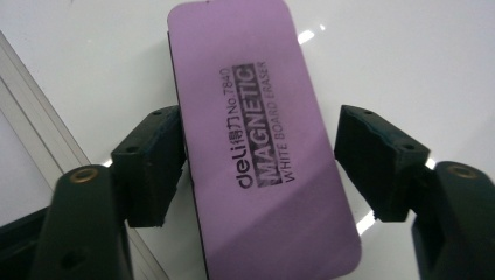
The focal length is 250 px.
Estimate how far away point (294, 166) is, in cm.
8.4
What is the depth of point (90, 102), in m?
0.116
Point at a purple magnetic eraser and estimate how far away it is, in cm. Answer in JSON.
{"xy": [279, 233], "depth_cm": 7.9}
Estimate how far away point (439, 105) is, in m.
0.131
